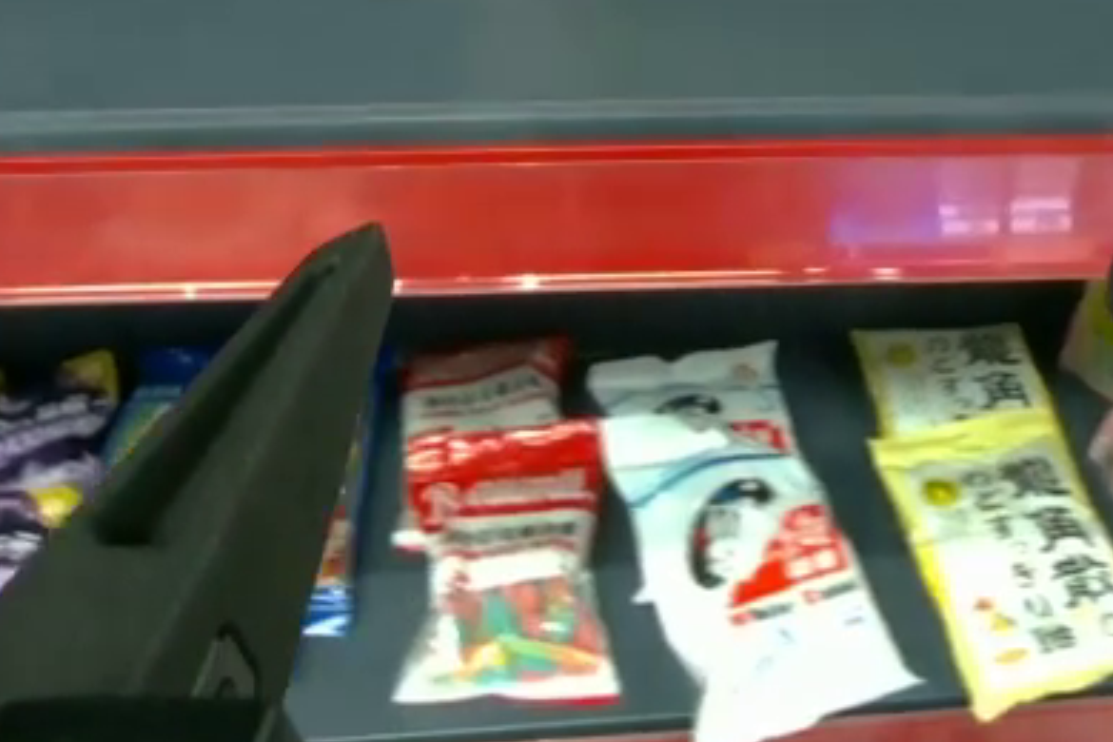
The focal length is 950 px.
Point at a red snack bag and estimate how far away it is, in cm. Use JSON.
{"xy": [506, 486], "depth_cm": 56.0}
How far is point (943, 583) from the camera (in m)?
0.543
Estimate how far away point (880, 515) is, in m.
0.586
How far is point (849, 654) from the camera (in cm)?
50.1
